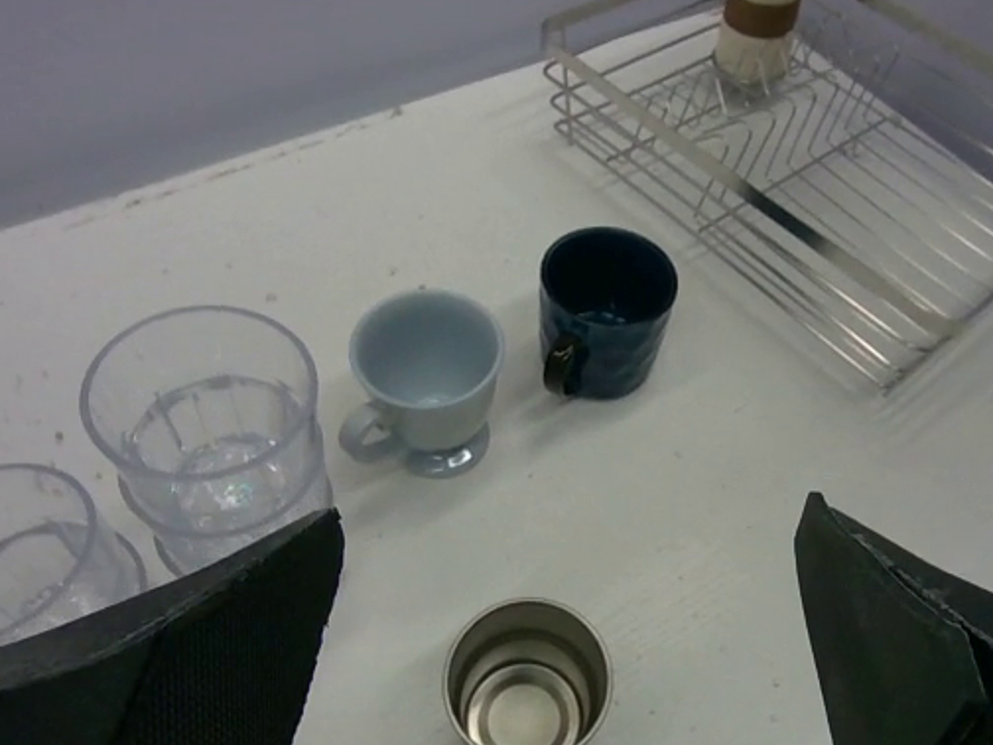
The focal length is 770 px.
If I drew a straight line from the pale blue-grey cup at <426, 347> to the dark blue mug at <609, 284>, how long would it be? approximately 0.146 metres
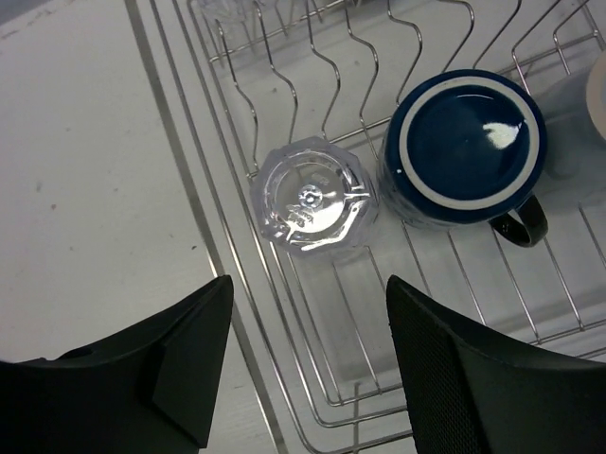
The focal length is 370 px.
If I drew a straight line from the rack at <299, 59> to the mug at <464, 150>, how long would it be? approximately 0.194 metres
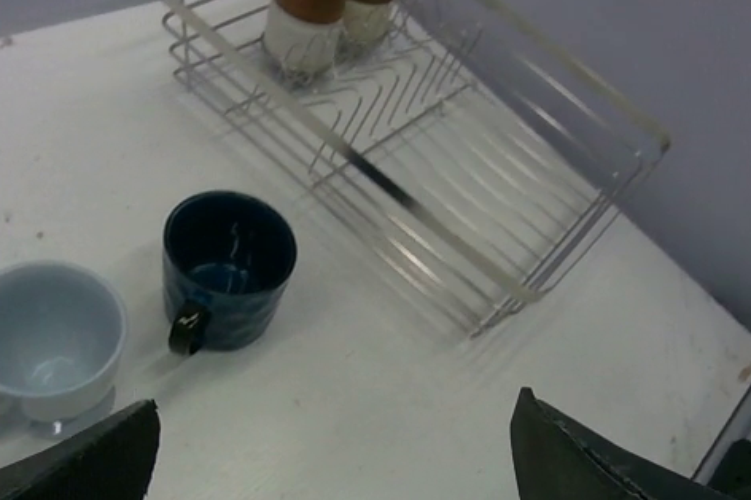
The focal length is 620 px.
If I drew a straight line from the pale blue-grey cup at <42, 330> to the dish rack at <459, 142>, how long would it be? approximately 0.469 metres
